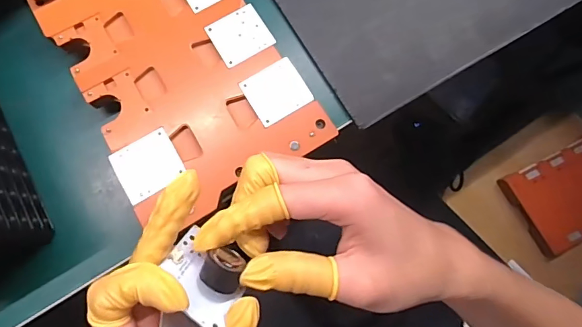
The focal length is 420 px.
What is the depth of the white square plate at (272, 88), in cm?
35.0
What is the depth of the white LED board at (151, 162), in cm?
33.3
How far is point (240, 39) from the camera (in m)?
0.362
